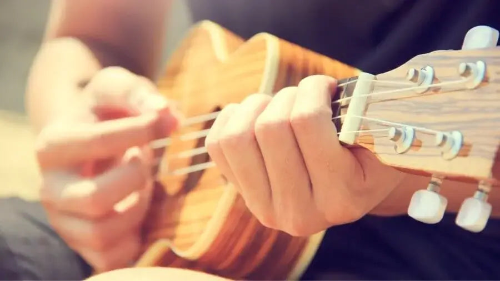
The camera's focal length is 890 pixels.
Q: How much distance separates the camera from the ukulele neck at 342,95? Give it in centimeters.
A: Approx. 55.3 cm
